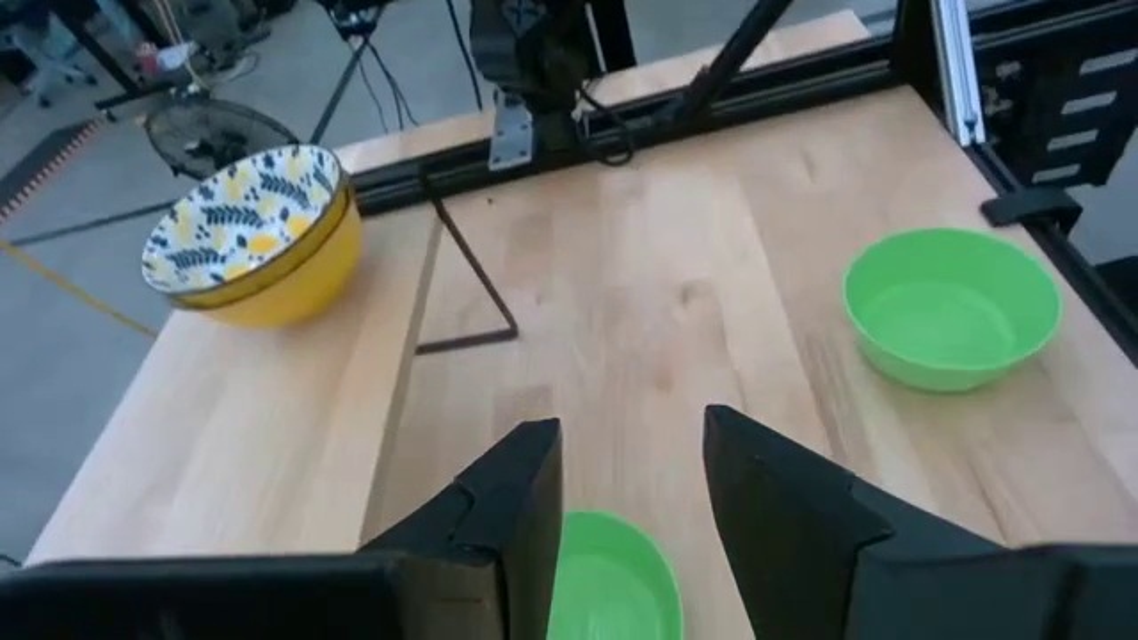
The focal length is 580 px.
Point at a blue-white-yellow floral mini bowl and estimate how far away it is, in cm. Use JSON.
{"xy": [239, 240], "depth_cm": 35.9}
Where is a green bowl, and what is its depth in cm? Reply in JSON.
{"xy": [953, 308], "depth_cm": 39.4}
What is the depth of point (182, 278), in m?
0.321
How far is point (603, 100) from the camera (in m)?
0.684
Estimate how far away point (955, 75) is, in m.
0.477
